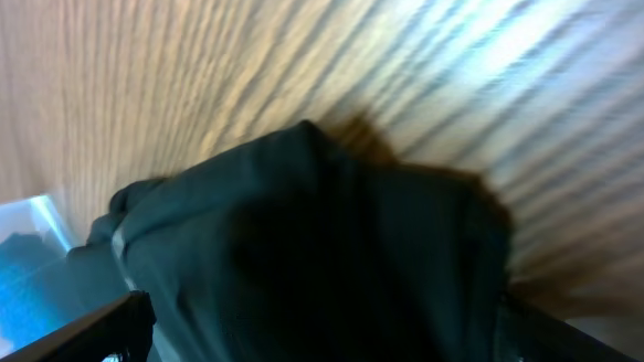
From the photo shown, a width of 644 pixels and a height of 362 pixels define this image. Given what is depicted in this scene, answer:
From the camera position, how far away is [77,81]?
212mm

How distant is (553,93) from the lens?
7.3 centimetres

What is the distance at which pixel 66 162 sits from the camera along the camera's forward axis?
0.28 m

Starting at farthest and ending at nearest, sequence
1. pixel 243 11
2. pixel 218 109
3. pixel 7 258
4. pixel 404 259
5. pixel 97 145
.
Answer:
pixel 7 258, pixel 97 145, pixel 218 109, pixel 243 11, pixel 404 259

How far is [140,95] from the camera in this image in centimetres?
17.2

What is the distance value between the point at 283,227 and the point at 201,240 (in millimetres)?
24

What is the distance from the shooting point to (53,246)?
0.35 meters

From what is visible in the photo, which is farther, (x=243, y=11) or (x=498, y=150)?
(x=243, y=11)

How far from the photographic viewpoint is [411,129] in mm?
94

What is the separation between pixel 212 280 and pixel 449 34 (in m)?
0.09

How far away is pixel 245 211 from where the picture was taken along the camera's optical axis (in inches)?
3.94

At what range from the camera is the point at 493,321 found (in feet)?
0.29

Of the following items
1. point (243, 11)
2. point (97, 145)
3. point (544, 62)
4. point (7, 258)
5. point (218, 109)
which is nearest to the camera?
point (544, 62)

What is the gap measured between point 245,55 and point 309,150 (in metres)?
0.05

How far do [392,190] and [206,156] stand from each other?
94mm

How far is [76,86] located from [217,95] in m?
0.14

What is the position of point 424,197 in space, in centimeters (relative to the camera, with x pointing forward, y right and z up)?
(8.9, 2.6, -0.4)

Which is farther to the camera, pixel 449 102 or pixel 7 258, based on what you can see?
pixel 7 258

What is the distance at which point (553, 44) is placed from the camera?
0.229 feet

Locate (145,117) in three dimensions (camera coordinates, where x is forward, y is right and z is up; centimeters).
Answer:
(17.7, -8.8, 3.2)

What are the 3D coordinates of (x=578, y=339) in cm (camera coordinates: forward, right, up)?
(6.6, 4.8, -2.9)

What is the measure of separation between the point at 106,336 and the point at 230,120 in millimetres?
85

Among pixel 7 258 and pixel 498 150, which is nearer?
pixel 498 150
